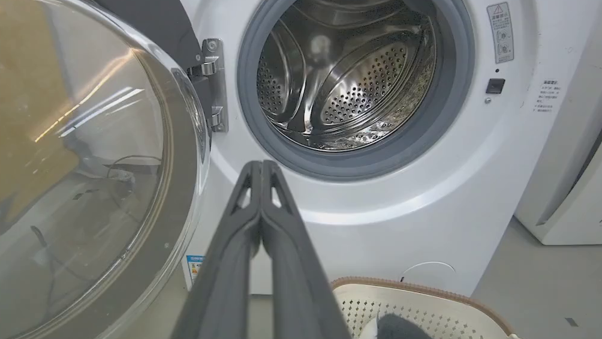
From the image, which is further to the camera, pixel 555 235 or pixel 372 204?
pixel 555 235

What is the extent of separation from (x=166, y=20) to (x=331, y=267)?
505mm

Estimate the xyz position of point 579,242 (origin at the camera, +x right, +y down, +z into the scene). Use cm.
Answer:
(73.9, 19.3, 83.6)

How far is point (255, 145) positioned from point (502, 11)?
386 mm

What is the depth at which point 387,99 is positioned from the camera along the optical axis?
0.76m

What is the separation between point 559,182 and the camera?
779 mm

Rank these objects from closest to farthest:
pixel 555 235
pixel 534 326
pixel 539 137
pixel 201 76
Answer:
1. pixel 201 76
2. pixel 539 137
3. pixel 534 326
4. pixel 555 235

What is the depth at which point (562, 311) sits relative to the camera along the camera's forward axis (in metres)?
0.68

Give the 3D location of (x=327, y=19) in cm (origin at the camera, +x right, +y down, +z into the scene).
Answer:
(6.2, -35.7, 68.6)

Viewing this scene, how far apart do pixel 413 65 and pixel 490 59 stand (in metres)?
0.31

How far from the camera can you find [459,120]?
1.541 feet

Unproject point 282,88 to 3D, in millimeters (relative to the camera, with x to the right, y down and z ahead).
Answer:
(-53, -223, 799)

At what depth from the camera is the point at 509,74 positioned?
0.43 m

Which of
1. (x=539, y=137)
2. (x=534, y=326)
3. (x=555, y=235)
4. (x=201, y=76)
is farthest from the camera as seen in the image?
(x=555, y=235)

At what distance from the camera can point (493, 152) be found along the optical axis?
47.9cm

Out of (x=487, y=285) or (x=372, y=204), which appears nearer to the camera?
(x=372, y=204)

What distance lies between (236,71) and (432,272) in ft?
1.73

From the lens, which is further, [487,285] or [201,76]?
[487,285]

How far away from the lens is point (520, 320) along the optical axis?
66.1cm

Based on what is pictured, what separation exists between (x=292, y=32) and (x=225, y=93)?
0.40m

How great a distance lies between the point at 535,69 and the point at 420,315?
0.42 m

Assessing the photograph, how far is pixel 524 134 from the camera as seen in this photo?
46.3 centimetres

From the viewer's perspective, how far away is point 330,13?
2.212 ft
